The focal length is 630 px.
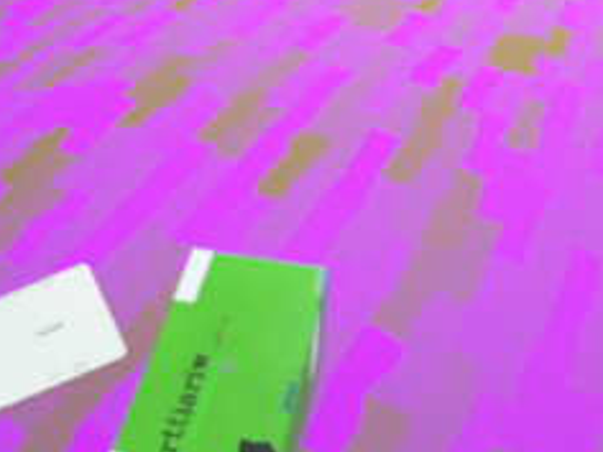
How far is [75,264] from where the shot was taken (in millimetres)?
259

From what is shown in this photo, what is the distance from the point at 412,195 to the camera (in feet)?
0.94

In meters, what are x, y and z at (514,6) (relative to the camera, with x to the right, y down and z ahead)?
(0.162, -0.160, 0.429)

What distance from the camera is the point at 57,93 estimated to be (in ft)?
1.17

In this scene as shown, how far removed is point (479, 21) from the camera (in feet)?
1.34

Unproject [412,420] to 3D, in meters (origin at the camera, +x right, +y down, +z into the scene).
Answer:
(0.040, 0.066, 0.209)

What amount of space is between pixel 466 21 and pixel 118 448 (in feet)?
1.20

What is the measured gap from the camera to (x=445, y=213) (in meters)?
0.28

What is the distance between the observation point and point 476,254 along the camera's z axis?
262 millimetres

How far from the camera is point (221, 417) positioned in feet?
0.52

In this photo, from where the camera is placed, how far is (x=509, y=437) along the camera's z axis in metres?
0.20
